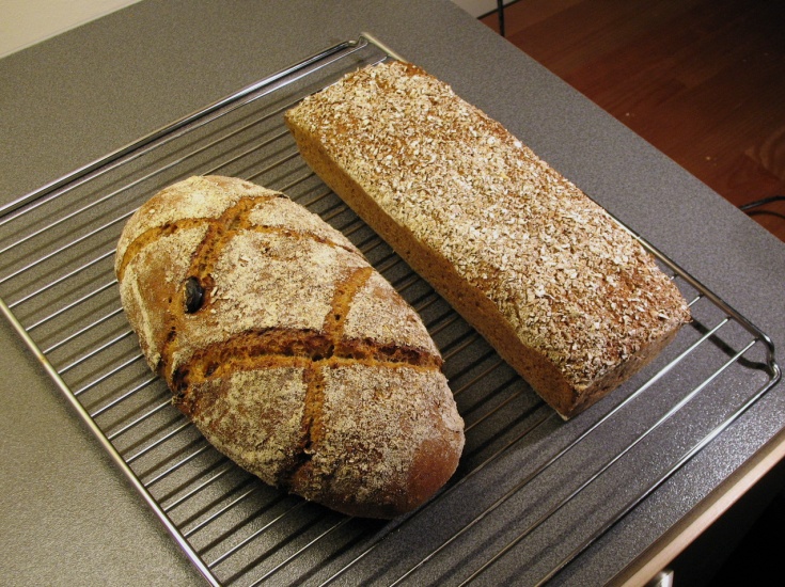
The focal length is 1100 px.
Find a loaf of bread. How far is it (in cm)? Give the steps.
Pixel: (493, 231)
Opposite edges: (324, 90), (644, 362)
Span in the image = √((644 - 324)² + (362 - 90)²) = 420 px
True span ≈ 26.0 cm
Distance from the camera = focal length × true span / span in the image = 1100 × 26.0 / 420 = 68.1 cm
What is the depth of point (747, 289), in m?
0.73
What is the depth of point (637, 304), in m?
0.65
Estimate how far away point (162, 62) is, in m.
0.88
